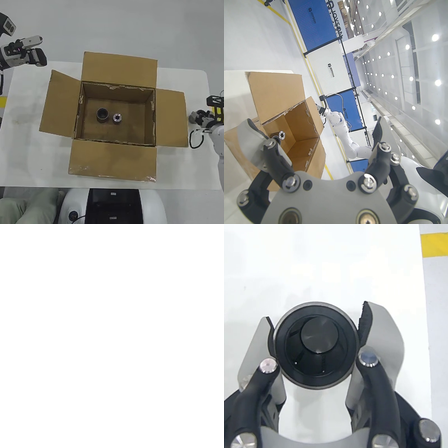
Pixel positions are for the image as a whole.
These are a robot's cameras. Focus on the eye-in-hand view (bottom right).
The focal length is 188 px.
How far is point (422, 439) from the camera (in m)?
0.066
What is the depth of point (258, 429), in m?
0.064
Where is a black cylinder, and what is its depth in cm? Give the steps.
Location: (315, 350)
Edge pixels: (313, 303), (319, 388)
Span in the image = sqrt((319 - 313)**2 + (388 - 303)**2) = 85 px
Actual span ~ 4.8 cm
Distance from the camera = focal length * actual span / span in the image = 188 * 4.8 / 85 = 10.6 cm
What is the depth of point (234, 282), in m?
0.177
